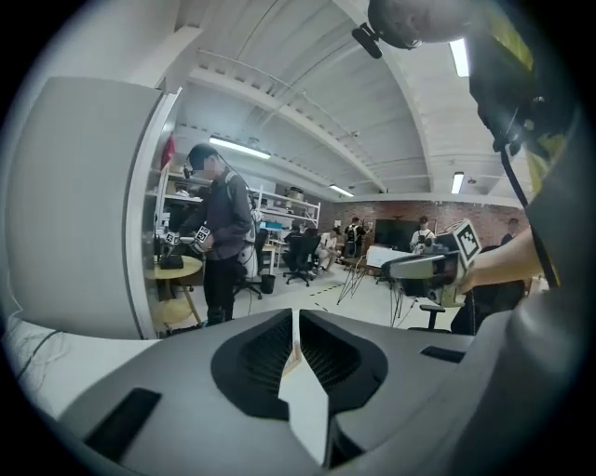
<question>Checking: how far is the person at pixel column 221, row 236 from my camera right now?
A) 185 centimeters
B) 88 centimeters</question>
<answer>B</answer>
<question>I need to know which of point column 396, row 216 and point column 354, row 163 is farther from the camera.
A) point column 396, row 216
B) point column 354, row 163</question>
<answer>A</answer>
<question>Which of point column 211, row 256 and point column 259, row 145 is the camera farther from?
A) point column 211, row 256
B) point column 259, row 145</question>
<answer>B</answer>
<question>Is point column 402, row 313 nearer the camera than point column 280, row 174 is?
A) Yes
B) No</question>
<answer>A</answer>
<question>Give an estimate of the distance between the person at pixel column 221, row 236 and point column 389, row 190.
A) 538 centimeters
B) 323 centimeters</question>
<answer>A</answer>
<question>Please tell me the depth of point column 389, row 190 as seen from the camera.
A) 181 centimeters
B) 434 centimeters
C) 672 centimeters
D) 280 centimeters</question>
<answer>B</answer>
<question>If I drew a straight line from point column 402, row 313 to point column 354, row 163, how long would it be?
A) 314 centimeters
B) 710 centimeters
C) 472 centimeters</question>
<answer>A</answer>
